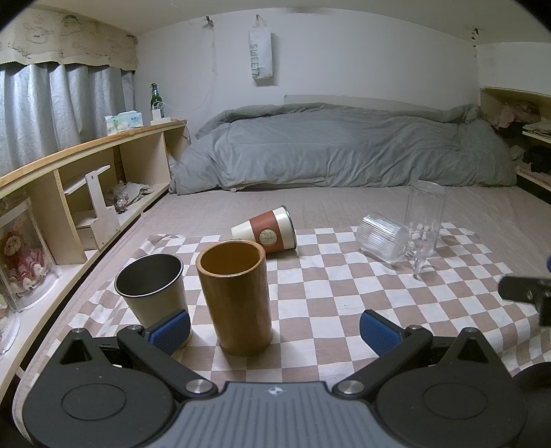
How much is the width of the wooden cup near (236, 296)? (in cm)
6.3
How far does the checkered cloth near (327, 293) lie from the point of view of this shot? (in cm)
36.2
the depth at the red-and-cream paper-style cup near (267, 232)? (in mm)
426
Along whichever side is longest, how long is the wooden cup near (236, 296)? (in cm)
12.9
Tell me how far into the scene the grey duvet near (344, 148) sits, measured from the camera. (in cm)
100.3
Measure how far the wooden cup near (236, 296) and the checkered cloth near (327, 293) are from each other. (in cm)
17.2
